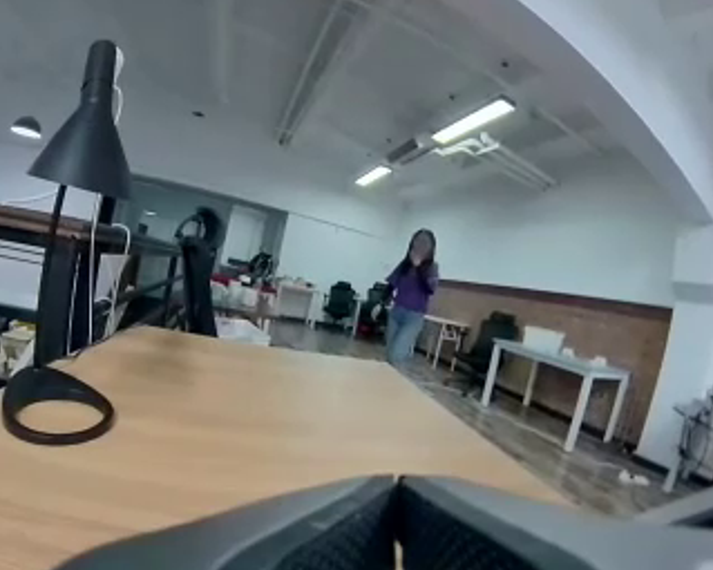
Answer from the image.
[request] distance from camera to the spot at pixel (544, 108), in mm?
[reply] About 2834 mm.
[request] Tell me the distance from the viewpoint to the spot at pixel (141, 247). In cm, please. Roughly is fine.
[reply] Estimated at 121 cm.
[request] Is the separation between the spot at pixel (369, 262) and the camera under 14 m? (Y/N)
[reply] Y
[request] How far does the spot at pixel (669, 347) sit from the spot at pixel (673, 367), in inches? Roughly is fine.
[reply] roughly 7 in
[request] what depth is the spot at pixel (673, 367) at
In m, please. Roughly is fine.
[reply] I'd estimate 2.06 m.
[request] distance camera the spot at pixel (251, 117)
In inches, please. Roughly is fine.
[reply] Estimated at 202 in.
